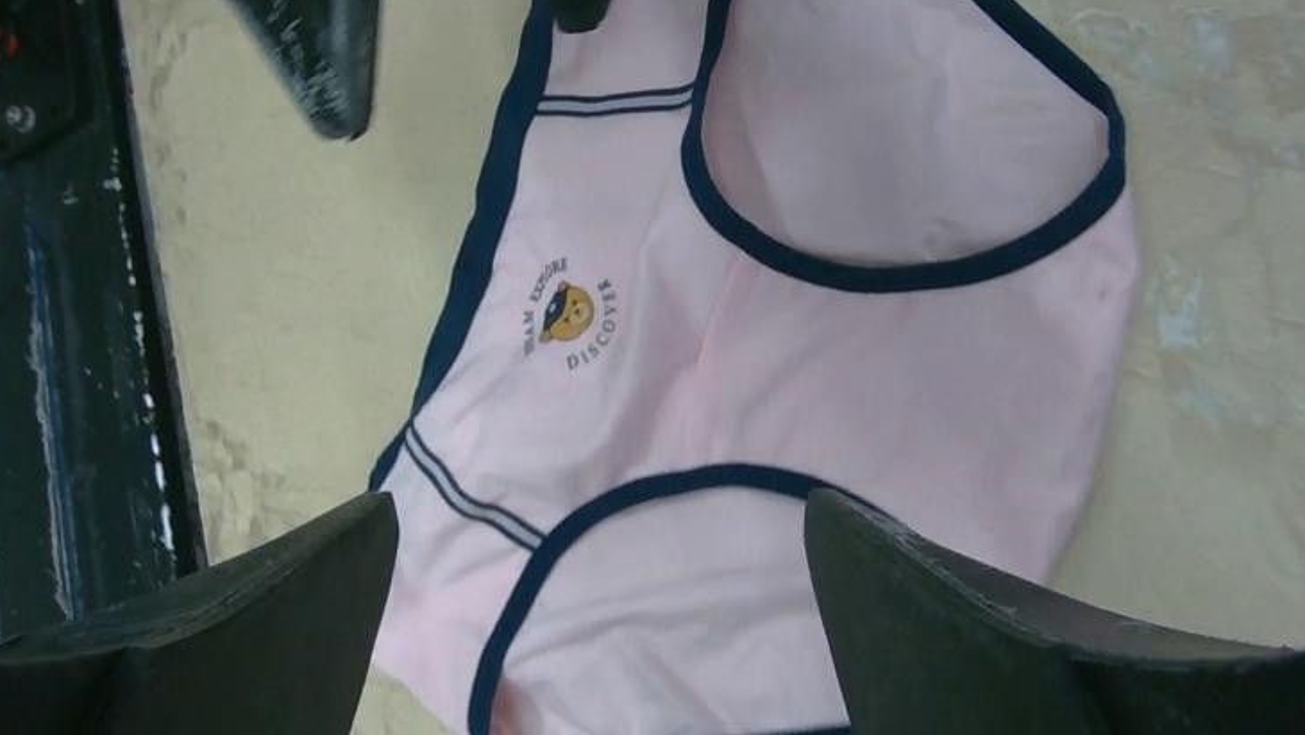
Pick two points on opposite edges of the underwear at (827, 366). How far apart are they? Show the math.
Actual size ≈ 21.2 cm
Edges: (463, 244), (1095, 456)
Size in pixels = √((1095 - 463)² + (456 - 244)²) = 667 px
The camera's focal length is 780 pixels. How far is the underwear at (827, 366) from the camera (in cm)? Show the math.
Depth = focal length × actual size / size in pixels = 780 × 21.2 / 667 = 24.8 cm
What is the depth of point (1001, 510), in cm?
21.3
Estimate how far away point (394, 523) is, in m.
0.144
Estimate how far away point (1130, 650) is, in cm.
6.5
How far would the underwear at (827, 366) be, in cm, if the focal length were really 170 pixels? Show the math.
Depth = focal length × actual size / size in pixels = 170 × 21.2 / 667 = 5.4 cm
